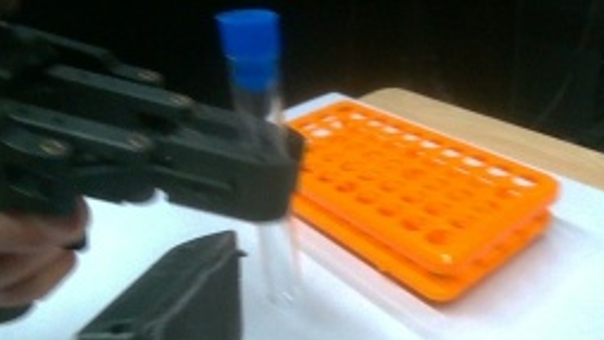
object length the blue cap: 22 mm.
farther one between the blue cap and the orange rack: The orange rack.
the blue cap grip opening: 15 mm.
